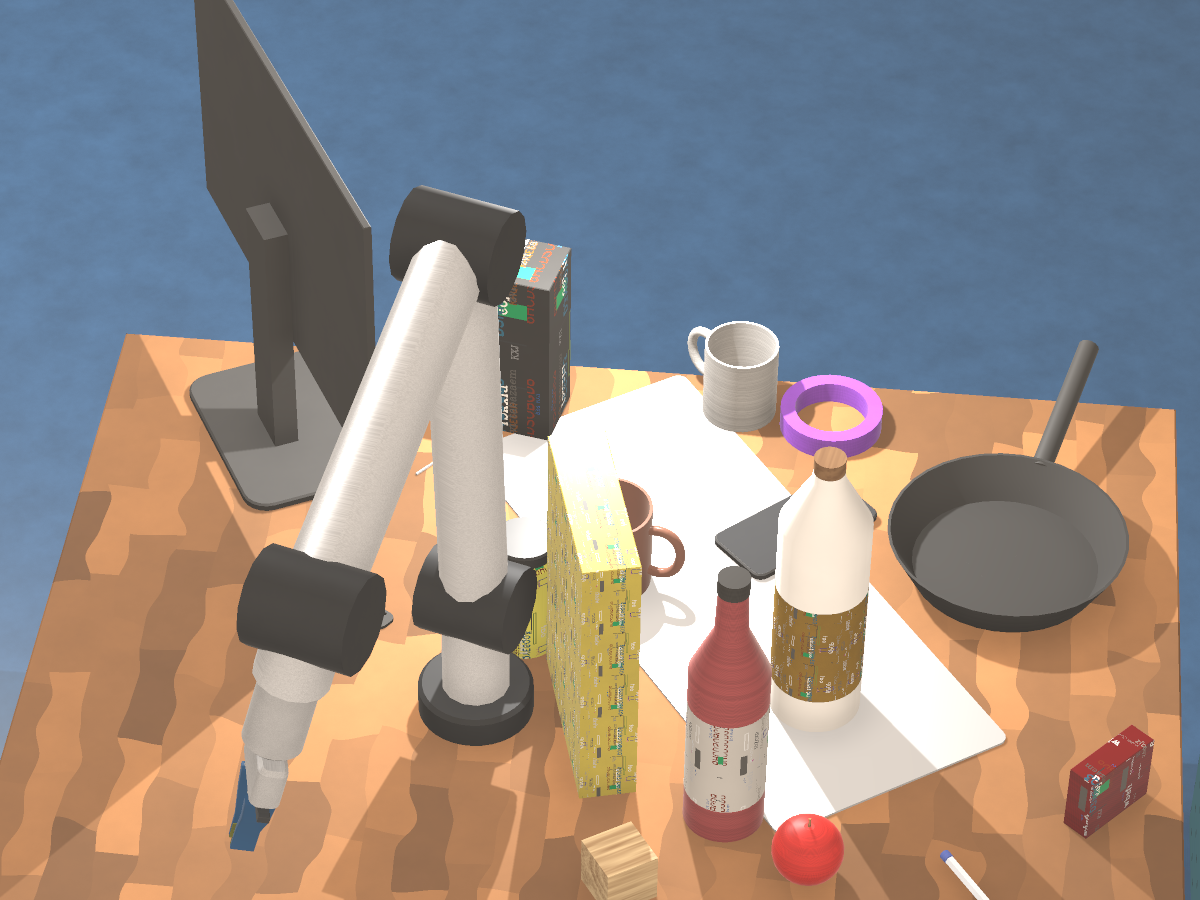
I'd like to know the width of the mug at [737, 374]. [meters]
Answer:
0.08
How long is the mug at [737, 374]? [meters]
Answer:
0.11
